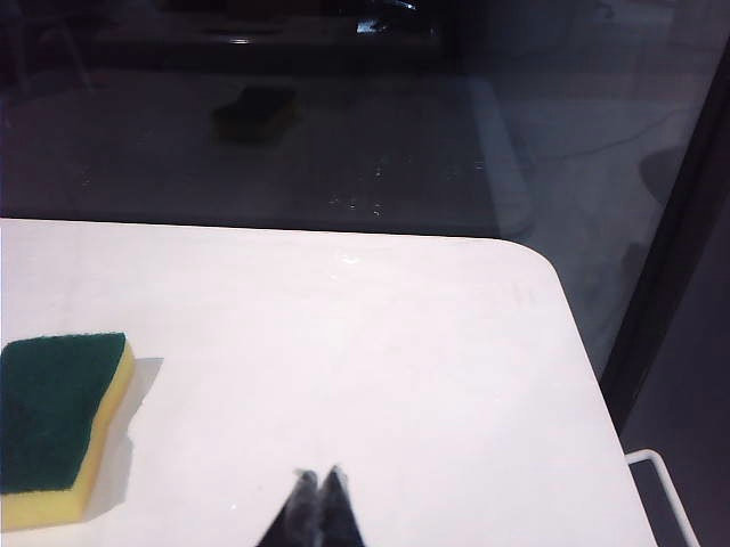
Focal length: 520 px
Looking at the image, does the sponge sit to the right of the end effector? no
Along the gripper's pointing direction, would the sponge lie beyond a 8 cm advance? yes
